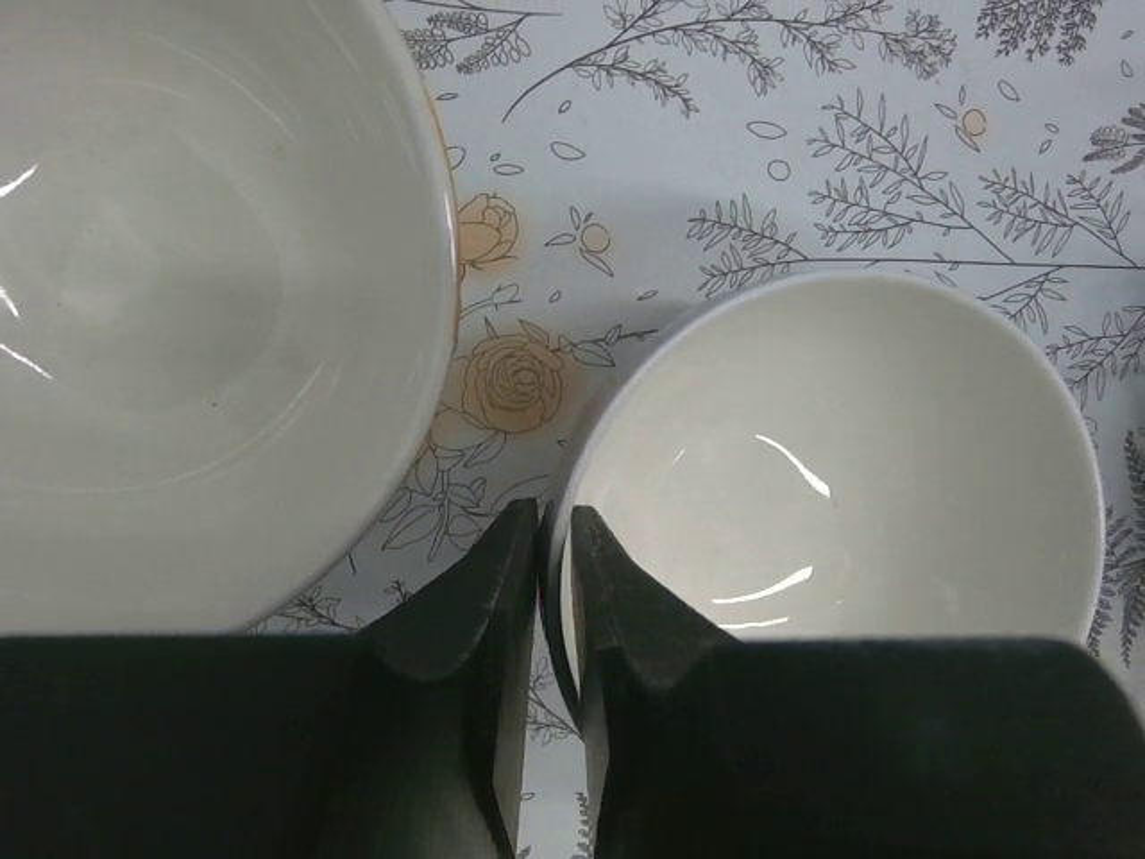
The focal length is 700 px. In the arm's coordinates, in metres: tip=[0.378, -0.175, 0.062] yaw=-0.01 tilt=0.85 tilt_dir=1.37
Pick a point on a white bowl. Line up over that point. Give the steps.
White bowl: at (845, 457)
Going straight down, the gripper lands at: (552, 520)
Offset right in the image ~ 0.076 m
Offset up in the image ~ 0.012 m
Image right, in the arm's axes = (cos(yaw), sin(yaw)) = (cos(-0.01), sin(-0.01)) = (1.000, -0.010)
Image up, in the arm's axes = (-sin(yaw), cos(yaw)) = (0.010, 1.000)
Move = offset right * image right + offset up * image up = 0.076 * (1.000, -0.010) + 0.012 * (0.010, 1.000) = (0.076, 0.011) m
Goal = tip + move = (0.378, -0.175) + (0.076, 0.011) = (0.454, -0.164) m
Length of the move = sqrt(0.076**2 + 0.011**2) = 0.077 m
Lined up to begin with (within 0.02 m)? 0.077 >= 0.02, so no
